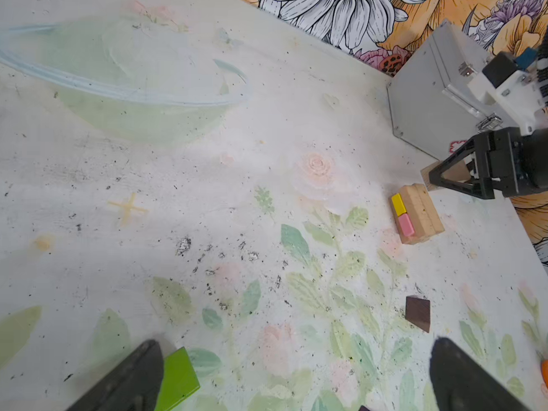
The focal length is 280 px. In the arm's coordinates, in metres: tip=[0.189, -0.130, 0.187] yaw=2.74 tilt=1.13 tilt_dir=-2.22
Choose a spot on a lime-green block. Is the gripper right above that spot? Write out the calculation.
Lime-green block: pixel (181, 384)
Where the gripper would land: (198, 384)
Offset right in the picture: about -0.012 m
Offset up in the picture: about -0.001 m
Picture right, in the arm's axes = (cos(yaw), sin(yaw)) = (cos(2.74), sin(2.74)) = (-0.920, 0.391)
Picture up, in the arm's axes = (-sin(yaw), cos(yaw)) = (-0.391, -0.920)
Move = offset right * picture right + offset up * picture up = -0.012 * (-0.920, 0.391) + (-0.001) * (-0.391, -0.920) = (0.011, -0.004) m
Target = tip + move = (0.189, -0.130) + (0.011, -0.004) = (0.200, -0.134) m
Length of the move = sqrt(0.011^2 + (-0.004)^2) = 0.012 m
Lined up (within 0.02 m)? 0.012 < 0.02, so yes
